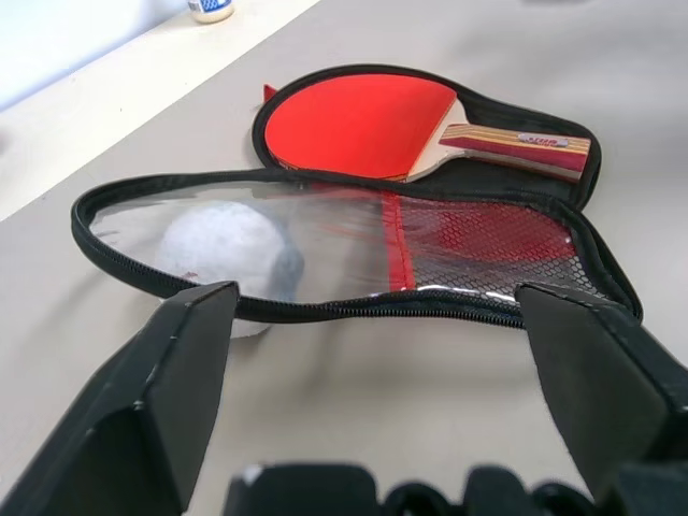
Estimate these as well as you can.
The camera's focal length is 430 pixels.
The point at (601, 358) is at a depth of 0.071 m.
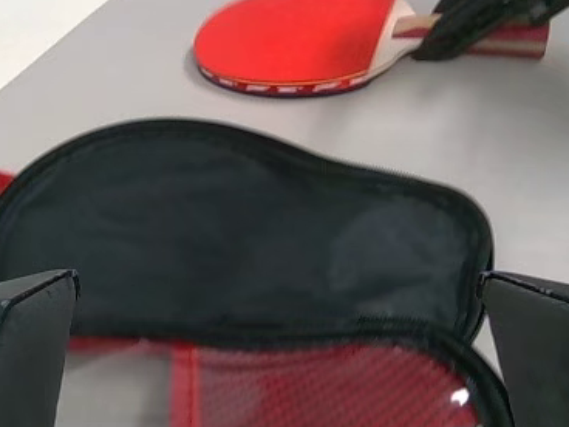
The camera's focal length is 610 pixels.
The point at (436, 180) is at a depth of 0.364 m.
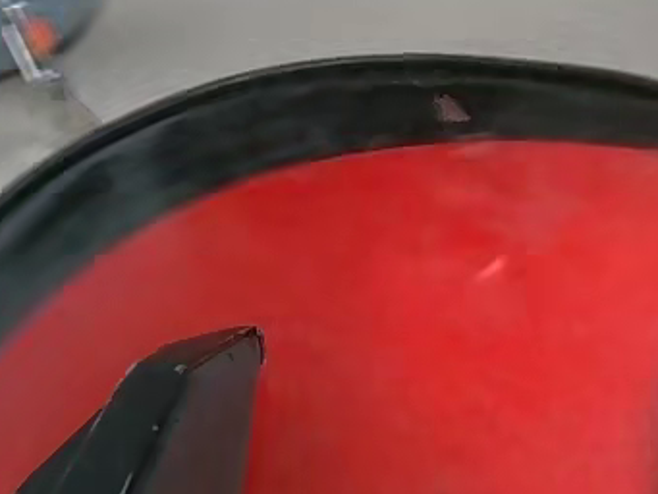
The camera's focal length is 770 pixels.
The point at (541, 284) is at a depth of 0.118 m.
